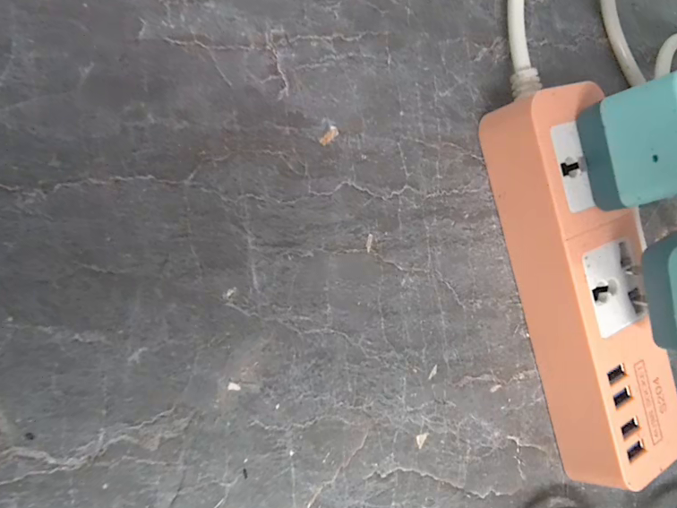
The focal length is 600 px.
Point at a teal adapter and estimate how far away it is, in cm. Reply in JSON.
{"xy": [646, 133], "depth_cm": 22.3}
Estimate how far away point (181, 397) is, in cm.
18.2
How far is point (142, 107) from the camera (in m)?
0.184
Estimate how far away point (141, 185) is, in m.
0.182
